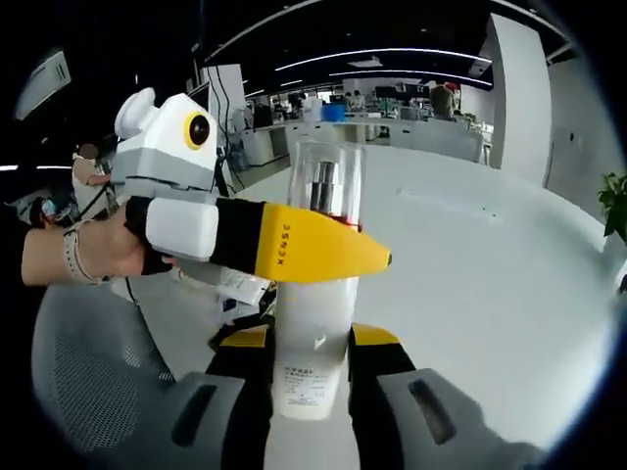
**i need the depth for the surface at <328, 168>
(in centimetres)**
Roughly 8.5 centimetres

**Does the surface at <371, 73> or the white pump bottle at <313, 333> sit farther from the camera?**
The surface at <371, 73>

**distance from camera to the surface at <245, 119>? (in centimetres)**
Roughly 327.5 centimetres

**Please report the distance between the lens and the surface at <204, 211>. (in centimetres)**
Roughly 6.3 centimetres

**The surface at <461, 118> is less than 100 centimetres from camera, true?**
No

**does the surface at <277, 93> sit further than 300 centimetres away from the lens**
Yes

